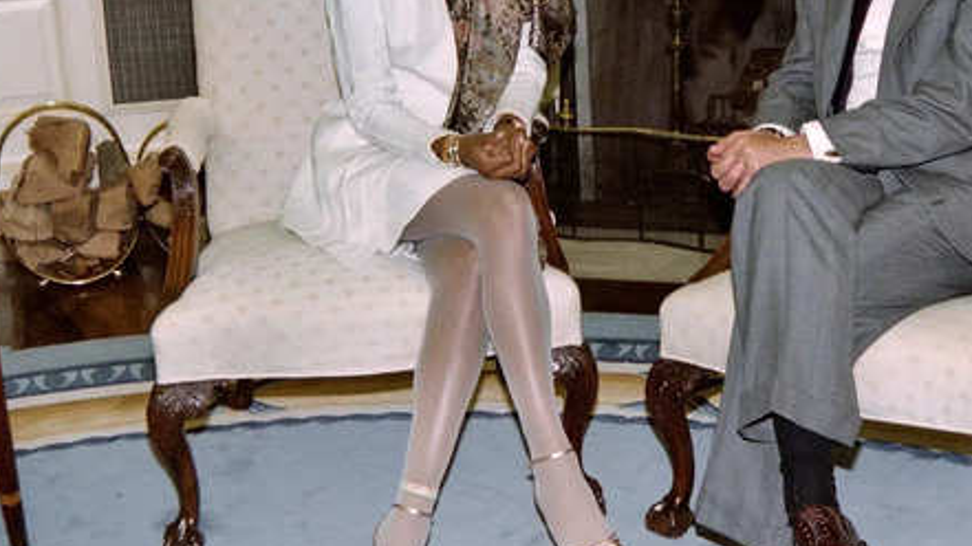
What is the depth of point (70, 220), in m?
4.141
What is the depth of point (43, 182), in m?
4.152
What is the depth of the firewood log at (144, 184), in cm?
427.0
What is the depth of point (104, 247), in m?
4.164
